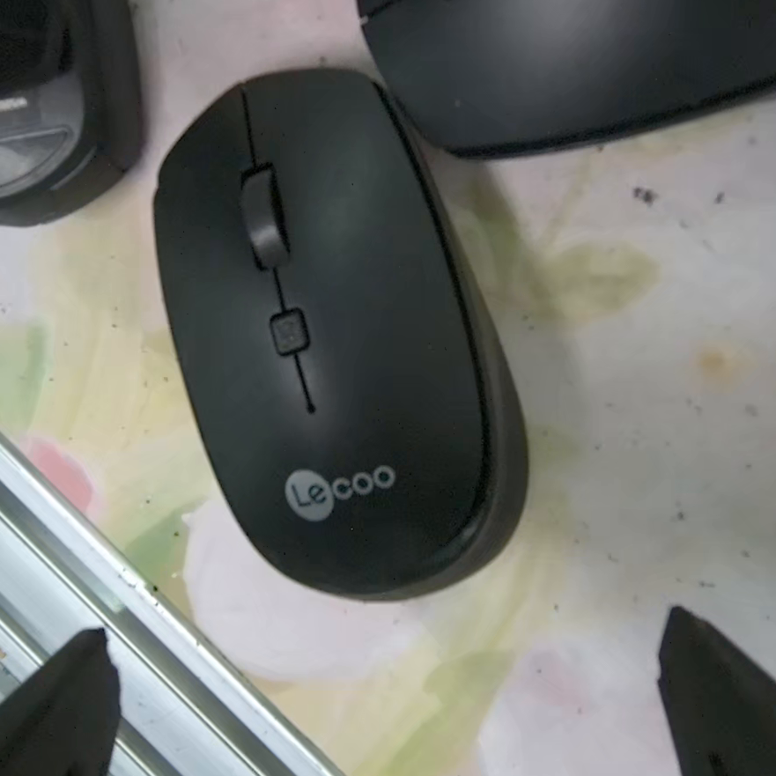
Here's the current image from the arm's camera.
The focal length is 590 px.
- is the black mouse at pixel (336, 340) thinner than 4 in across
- Yes
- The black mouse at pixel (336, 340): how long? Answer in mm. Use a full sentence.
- The estimated length of the black mouse at pixel (336, 340) is 91 mm.
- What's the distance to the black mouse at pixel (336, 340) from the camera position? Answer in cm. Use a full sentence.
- The estimated depth of the black mouse at pixel (336, 340) from the camera is 9.9 cm.
